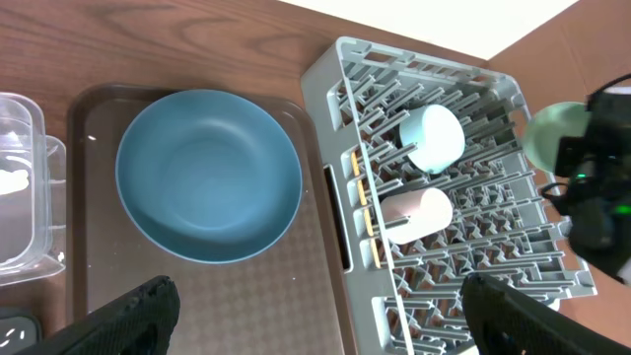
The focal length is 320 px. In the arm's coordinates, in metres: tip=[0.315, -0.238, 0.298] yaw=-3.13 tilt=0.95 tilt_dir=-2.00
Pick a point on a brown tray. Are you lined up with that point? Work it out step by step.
Brown tray: at (266, 302)
Where the gripper would land, going straight down: (169, 297)
Error right in the picture ~ 0.112 m
Error up in the picture ~ -0.003 m
Picture right, in the arm's axes = (cos(yaw), sin(yaw)) = (cos(-3.13), sin(-3.13)) = (-1.000, -0.012)
Picture up, in the arm's axes = (-sin(yaw), cos(yaw)) = (0.012, -1.000)
Move = error right * picture right + error up * picture up = 0.112 * (-1.000, -0.012) + (-0.003) * (0.012, -1.000) = (-0.112, 0.002) m
Target = tip + move = (0.315, -0.238) + (-0.112, 0.002) = (0.203, -0.236) m
Distance to move = sqrt((-0.112)**2 + 0.002**2) = 0.112 m
Lined up (within 0.02 m)? 0.112 >= 0.02, so no
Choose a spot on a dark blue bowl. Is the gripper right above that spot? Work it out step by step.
Dark blue bowl: at (209, 176)
Where the gripper would land, going straight down: (169, 297)
Error right in the picture ~ 0.024 m
Error up in the picture ~ 0.142 m
Picture right, in the arm's axes = (cos(yaw), sin(yaw)) = (cos(-3.13), sin(-3.13)) = (-1.000, -0.012)
Picture up, in the arm's axes = (-sin(yaw), cos(yaw)) = (0.012, -1.000)
Move = error right * picture right + error up * picture up = 0.024 * (-1.000, -0.012) + 0.142 * (0.012, -1.000) = (-0.022, -0.142) m
Target = tip + move = (0.315, -0.238) + (-0.022, -0.142) = (0.293, -0.380) m
Distance to move = sqrt((-0.022)**2 + (-0.142)**2) = 0.144 m
Lined up (within 0.02 m)? 0.144 >= 0.02, so no
